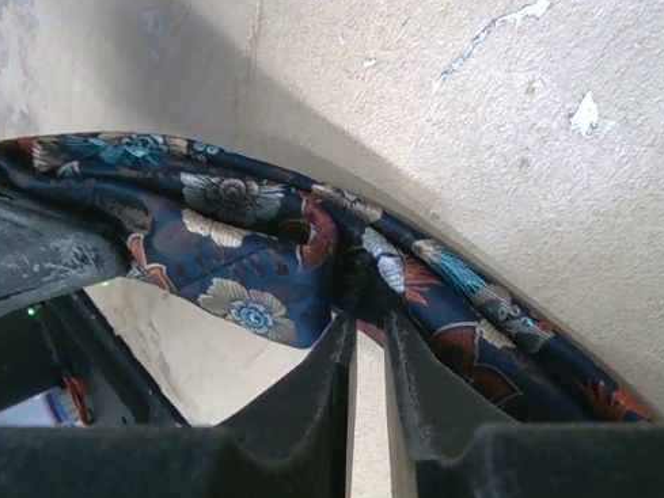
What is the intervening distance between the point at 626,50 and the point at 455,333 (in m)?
0.06

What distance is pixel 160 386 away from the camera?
307 mm

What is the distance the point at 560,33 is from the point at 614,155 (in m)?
0.02

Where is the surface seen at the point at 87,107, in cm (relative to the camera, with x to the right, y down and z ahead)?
(-10.3, -6.0, 25.9)

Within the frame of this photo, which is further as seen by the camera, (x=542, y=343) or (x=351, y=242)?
(x=351, y=242)

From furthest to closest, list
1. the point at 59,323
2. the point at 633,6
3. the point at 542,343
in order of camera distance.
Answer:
the point at 59,323 → the point at 542,343 → the point at 633,6

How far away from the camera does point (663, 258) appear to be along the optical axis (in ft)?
0.34

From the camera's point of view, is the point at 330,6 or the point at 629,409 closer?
the point at 629,409

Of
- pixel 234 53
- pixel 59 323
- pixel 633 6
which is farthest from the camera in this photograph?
pixel 59 323

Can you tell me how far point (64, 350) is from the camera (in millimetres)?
353

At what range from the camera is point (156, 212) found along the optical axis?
14.7 centimetres

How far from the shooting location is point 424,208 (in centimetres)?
14.0

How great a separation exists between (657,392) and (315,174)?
100 mm

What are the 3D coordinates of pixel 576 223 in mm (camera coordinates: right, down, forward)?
(48, -5, 112)

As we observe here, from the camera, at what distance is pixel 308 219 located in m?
0.14

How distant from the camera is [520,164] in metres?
0.12

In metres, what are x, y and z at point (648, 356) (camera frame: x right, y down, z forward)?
(0.062, 0.021, 0.110)

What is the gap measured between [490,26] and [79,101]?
20.6 centimetres

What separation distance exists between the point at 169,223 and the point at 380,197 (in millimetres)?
52

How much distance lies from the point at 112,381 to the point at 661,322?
29.1 centimetres

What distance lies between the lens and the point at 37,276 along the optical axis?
15.6cm

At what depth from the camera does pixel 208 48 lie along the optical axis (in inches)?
7.17

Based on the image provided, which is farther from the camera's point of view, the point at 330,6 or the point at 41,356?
the point at 41,356
